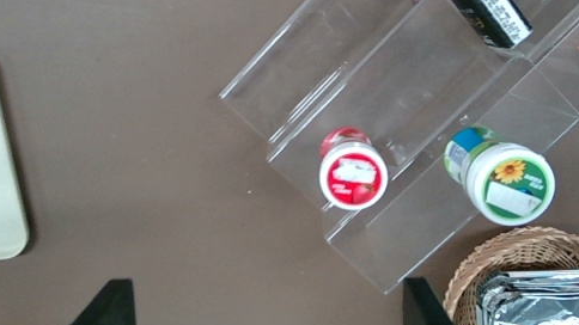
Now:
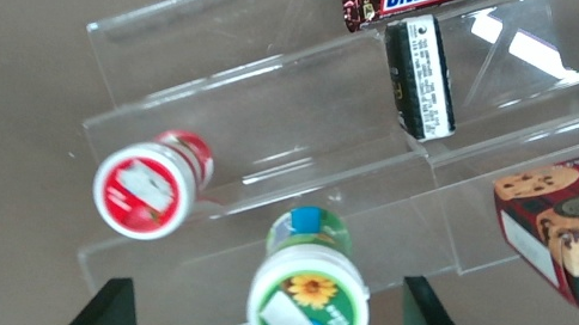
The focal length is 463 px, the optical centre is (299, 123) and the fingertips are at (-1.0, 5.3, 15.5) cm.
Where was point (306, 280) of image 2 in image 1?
[504, 167]
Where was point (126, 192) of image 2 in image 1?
[344, 182]
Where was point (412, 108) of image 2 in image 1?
[495, 29]
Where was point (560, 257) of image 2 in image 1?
out of view
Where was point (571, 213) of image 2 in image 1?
out of view
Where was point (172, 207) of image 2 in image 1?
[378, 175]
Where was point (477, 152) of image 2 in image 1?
[559, 35]
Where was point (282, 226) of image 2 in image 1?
[454, 151]
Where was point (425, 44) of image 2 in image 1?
out of view
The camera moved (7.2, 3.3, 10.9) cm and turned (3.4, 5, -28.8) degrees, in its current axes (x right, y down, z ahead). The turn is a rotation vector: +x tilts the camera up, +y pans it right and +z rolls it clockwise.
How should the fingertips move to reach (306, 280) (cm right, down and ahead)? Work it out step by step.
Same point in image 1: (504, 167)
Lens distortion: small
With the camera's turn undone = (504, 167) rotated by (-3.4, -5, 28.8) degrees = (410, 274)
Disparity in x = 410 - 306 = 104 px
Pixels from centre = 410 - 299 = 111 px
Depth = (focal length * move right - pixels from centre * move ahead) / disparity = (463 * 7.2 - 111 * 10.9) / 104 = (3333.6 - 1209.9) / 104 = 2123.7 / 104 = 20.4 cm
Right of the camera = (x - centre x) * depth / focal length = (306 - 299) * 20.4 / 463 = 0.3 cm
Down from the camera = (y - centre y) * depth / focal length = (280 - 123) * 20.4 / 463 = 6.9 cm
From the fingertips = (right, down, depth) - fingertips = (0.3, 6.9, 20.4) - (-1.0, 5.3, 15.5) = (1.3, 1.6, 4.9) cm
Between the fingers? no
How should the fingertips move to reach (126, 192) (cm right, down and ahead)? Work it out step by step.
Same point in image 1: (344, 182)
Lens distortion: small
With the camera's turn undone = (344, 182) rotated by (-3.4, -5, 28.8) degrees = (264, 213)
Disparity in x = 264 - 126 = 138 px
Pixels from centre = 264 - 299 = -35 px
Depth = (focal length * move right - pixels from centre * move ahead) / disparity = (463 * 7.2 - (-35) * 10.9) / 138 = (3333.6 - (-381.5)) / 138 = 3715.1 / 138 = 26.9 cm
Right of the camera ≈ -10.2 cm
Down from the camera ≈ 4.1 cm
From the fingertips = (right, down, depth) - fingertips = (-10.2, 4.1, 26.9) - (-1.0, 5.3, 15.5) = (-9.2, -1.2, 11.4) cm
Between the fingers? no
